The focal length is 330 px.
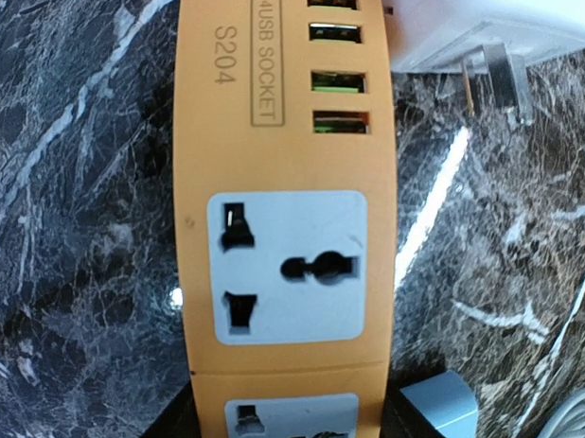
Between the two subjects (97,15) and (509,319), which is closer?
(97,15)

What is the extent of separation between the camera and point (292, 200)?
0.213ft

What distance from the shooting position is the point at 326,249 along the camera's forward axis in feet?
0.22

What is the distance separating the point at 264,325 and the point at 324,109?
1.85 inches

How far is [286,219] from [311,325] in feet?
0.08

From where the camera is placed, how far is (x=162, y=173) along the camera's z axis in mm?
98

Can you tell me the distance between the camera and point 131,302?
0.10 m

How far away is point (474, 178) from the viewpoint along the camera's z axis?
0.348 ft

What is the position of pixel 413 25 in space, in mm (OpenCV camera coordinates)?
(29, -46, 64)

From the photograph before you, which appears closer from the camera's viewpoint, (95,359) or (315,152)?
(315,152)

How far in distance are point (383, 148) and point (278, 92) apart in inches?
0.98

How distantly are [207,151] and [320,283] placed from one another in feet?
0.12

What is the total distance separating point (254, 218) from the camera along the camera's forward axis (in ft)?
0.21

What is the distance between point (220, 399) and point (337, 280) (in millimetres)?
40

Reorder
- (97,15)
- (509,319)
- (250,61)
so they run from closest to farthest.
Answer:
1. (250,61)
2. (97,15)
3. (509,319)

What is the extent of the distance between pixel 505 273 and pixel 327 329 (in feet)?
0.30

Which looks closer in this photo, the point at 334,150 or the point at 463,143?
the point at 334,150

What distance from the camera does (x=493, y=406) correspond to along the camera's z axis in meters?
0.13

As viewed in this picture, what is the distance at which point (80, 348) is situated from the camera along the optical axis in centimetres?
10.6

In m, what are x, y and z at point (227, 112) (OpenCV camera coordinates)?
(-0.013, -0.022, 0.063)

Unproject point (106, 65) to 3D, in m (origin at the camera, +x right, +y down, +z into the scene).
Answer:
(-0.064, -0.053, 0.091)

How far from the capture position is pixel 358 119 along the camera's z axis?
68 mm

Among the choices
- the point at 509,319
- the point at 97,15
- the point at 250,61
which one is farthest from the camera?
the point at 509,319
